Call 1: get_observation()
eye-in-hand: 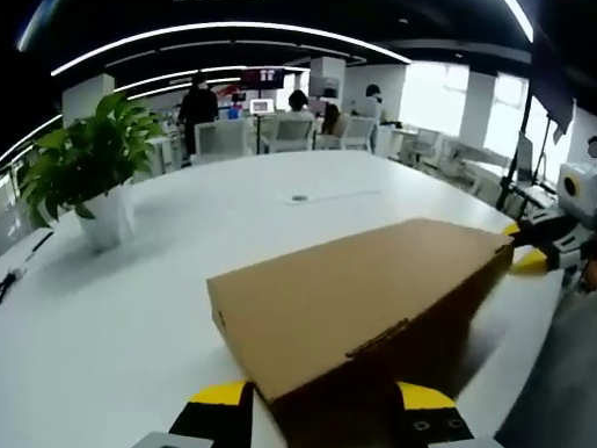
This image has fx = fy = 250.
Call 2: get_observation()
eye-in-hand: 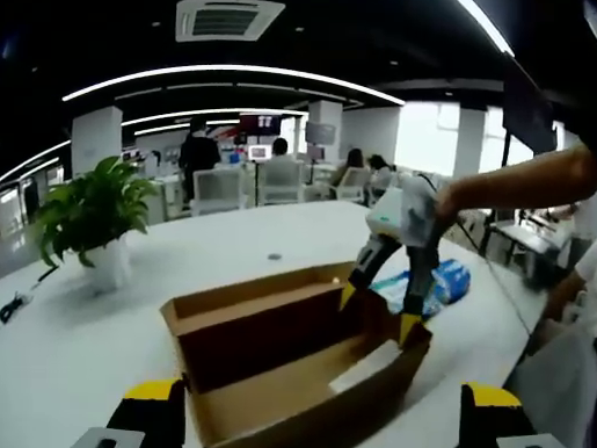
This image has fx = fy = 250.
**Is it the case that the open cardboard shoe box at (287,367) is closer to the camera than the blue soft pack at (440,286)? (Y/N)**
Y

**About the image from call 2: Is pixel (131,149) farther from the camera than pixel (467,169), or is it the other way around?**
Pixel (131,149), I'd say.

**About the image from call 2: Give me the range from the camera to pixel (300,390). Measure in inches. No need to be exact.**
I'd say 11 inches.

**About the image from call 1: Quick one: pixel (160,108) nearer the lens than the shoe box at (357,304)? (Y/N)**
N

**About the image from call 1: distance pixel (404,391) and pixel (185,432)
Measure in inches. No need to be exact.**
About 3 inches.

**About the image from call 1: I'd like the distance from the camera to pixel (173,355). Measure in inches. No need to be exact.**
Pixel (173,355) sits about 9 inches away.

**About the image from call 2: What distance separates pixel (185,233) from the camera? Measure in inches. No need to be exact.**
Around 34 inches.

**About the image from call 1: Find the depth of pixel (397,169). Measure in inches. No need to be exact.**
39 inches.

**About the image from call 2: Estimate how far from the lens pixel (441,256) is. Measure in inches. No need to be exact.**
I'd say 28 inches.

